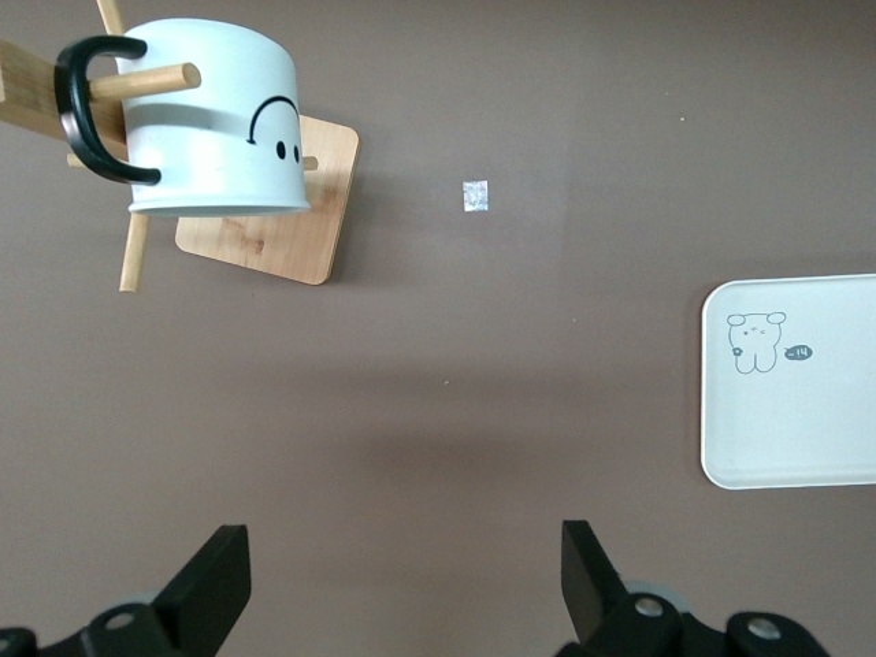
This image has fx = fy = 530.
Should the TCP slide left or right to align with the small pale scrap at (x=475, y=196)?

right

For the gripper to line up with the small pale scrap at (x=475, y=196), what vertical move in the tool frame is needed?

168 mm up

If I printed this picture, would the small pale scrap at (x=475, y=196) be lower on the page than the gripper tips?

no

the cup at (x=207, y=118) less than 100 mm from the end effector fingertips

no

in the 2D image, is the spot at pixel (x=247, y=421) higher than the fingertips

yes

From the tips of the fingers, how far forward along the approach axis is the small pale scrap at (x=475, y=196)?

386 mm

